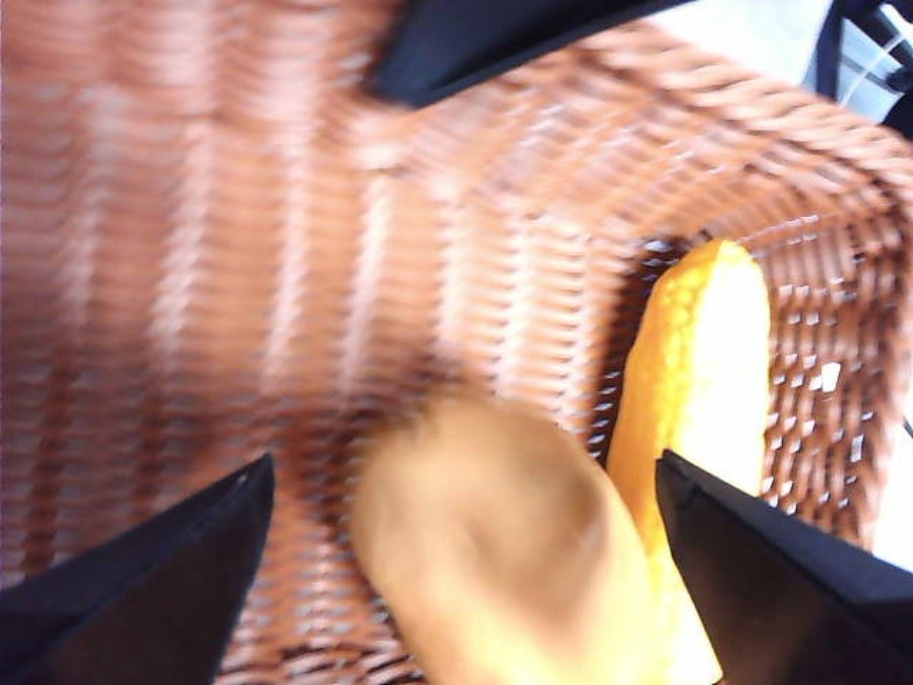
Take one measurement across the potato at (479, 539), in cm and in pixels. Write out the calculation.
Physical span ≈ 6.8 cm
Opposite edges: (353, 539), (639, 539)
Span in the image = 639 − 353 = 286 px
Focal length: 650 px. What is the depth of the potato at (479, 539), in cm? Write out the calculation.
Depth = focal length × physical span / span in the image = 650 × 6.8 / 286 = 15.5 cm
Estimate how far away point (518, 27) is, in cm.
12.6
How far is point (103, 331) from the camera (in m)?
0.150
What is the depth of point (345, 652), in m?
0.178
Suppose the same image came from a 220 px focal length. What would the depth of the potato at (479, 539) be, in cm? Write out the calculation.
Depth = focal length × physical span / span in the image = 220 × 6.8 / 286 = 5.2 cm
